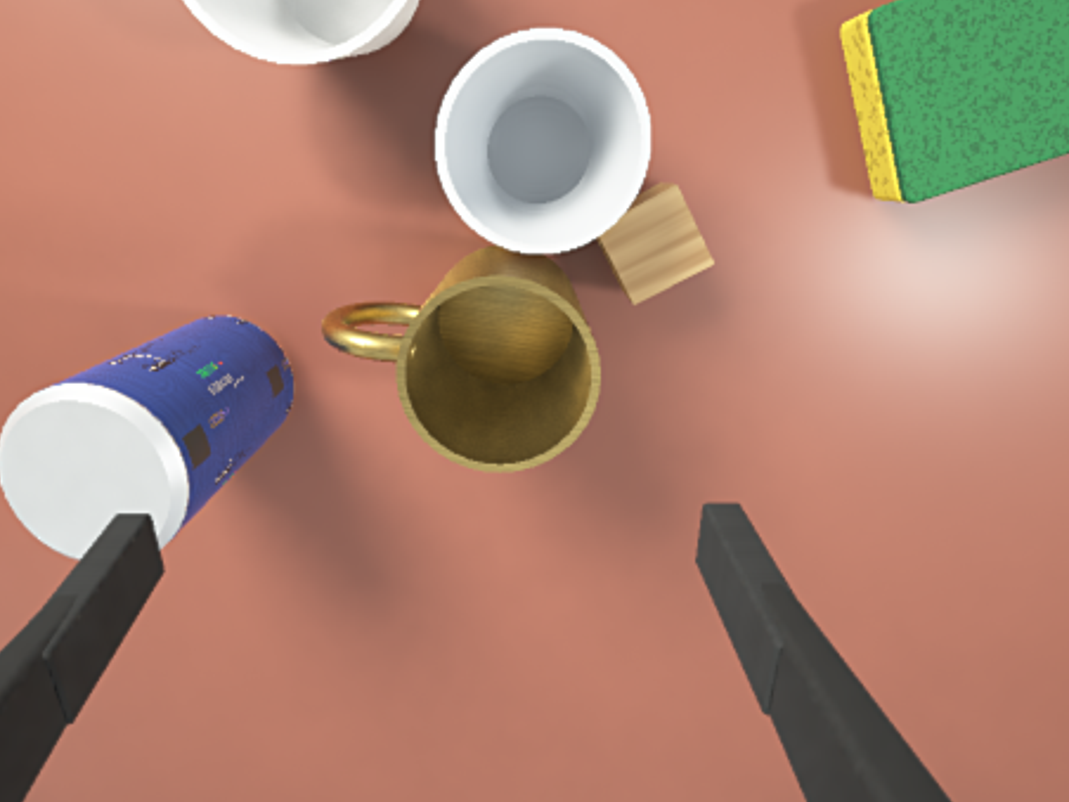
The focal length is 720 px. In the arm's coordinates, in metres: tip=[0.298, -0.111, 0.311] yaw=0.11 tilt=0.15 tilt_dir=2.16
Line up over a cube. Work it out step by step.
Cube: pixel (653, 244)
Going straight down, the gripper lands at: (488, 312)
Offset right in the image ≈ 0.068 m
Offset up in the image ≈ 0.033 m
Image right, in the arm's axes = (cos(yaw), sin(yaw)) = (cos(0.11), sin(0.11)) = (0.994, 0.110)
Image up, in the arm's axes = (-sin(yaw), cos(yaw)) = (-0.110, 0.994)
Move = offset right · image right + offset up · image up = 0.068 · (0.994, 0.110) + 0.033 · (-0.110, 0.994) = (0.064, 0.040) m
New position = tip + move = (0.298, -0.111) + (0.064, 0.040) = (0.362, -0.071) m
Distance to move = √(0.064² + 0.040²) = 0.075 m
Lined up to begin with (within 0.02 m)? 0.075 ≥ 0.02, so no
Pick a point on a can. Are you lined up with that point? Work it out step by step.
Can: pixel (145, 431)
Going straight down, the gripper lands at: (488, 312)
Offset right in the image ≈ -0.104 m
Offset up in the image ≈ -0.016 m
Image right, in the arm's axes = (cos(yaw), sin(yaw)) = (cos(0.11), sin(0.11)) = (0.994, 0.110)
Image up, in the arm's axes = (-sin(yaw), cos(yaw)) = (-0.110, 0.994)
Move = offset right · image right + offset up · image up = -0.104 · (0.994, 0.110) + (-0.016) · (-0.110, 0.994) = (-0.102, -0.027) m
New position = tip + move = (0.298, -0.111) + (-0.102, -0.027) = (0.196, -0.138) m
Distance to move = √((-0.102)² + (-0.027)²) = 0.106 m
Lined up (within 0.02 m)? 0.106 ≥ 0.02, so no
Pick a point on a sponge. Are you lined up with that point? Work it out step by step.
Sponge: pixel (966, 76)
Going straight down, the gripper lands at: (488, 312)
Offset right in the image ≈ 0.179 m
Offset up in the image ≈ 0.093 m
Image right, in the arm's axes = (cos(yaw), sin(yaw)) = (cos(0.11), sin(0.11)) = (0.994, 0.110)
Image up, in the arm's axes = (-sin(yaw), cos(yaw)) = (-0.110, 0.994)
Move = offset right · image right + offset up · image up = 0.179 · (0.994, 0.110) + 0.093 · (-0.110, 0.994) = (0.168, 0.112) m
New position = tip + move = (0.298, -0.111) + (0.168, 0.112) = (0.466, 0.001) m
Distance to move = √(0.168² + 0.112²) = 0.202 m
Lined up (within 0.02 m)? 0.202 ≥ 0.02, so no
